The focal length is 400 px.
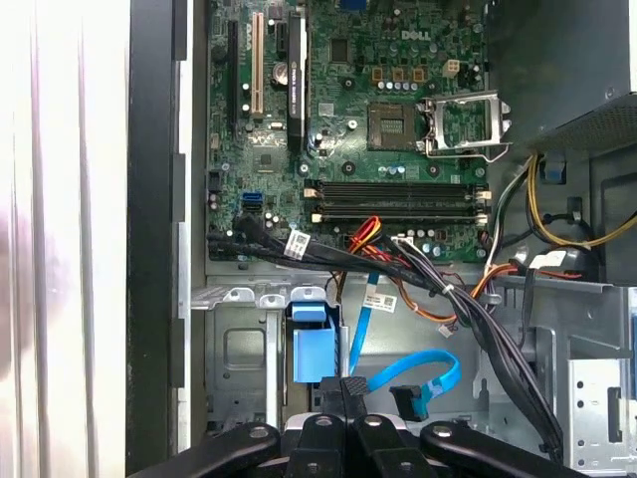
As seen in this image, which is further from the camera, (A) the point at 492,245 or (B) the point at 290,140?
(A) the point at 492,245

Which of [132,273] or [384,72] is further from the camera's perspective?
[384,72]

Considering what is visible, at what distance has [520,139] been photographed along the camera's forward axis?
314 mm

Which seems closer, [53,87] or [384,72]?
[53,87]

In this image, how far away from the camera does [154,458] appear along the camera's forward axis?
0.173 meters

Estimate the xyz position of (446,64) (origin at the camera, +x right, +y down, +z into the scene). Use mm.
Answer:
(114, -156, 342)

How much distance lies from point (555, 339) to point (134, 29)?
302 mm

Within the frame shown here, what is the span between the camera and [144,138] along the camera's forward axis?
0.576 ft

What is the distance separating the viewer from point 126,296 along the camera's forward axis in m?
0.174

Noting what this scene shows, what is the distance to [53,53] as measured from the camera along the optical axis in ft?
0.572

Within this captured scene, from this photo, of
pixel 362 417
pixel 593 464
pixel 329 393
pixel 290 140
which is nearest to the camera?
pixel 362 417

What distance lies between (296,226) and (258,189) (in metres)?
0.045

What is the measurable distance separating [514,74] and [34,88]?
33.2 cm

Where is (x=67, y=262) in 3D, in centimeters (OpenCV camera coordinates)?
(-11.0, 0.8, 17.3)

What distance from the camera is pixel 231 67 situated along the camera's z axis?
32.7 cm

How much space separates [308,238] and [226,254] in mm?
97

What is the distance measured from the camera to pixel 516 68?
1.048 feet

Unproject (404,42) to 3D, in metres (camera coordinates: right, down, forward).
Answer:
(0.079, -0.179, 0.349)

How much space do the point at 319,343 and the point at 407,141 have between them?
217mm

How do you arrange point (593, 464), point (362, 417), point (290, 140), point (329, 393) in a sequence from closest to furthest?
1. point (362, 417)
2. point (329, 393)
3. point (593, 464)
4. point (290, 140)

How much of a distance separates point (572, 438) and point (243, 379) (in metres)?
0.243

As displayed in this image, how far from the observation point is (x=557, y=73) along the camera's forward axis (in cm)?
27.1

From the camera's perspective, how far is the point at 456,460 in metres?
0.100
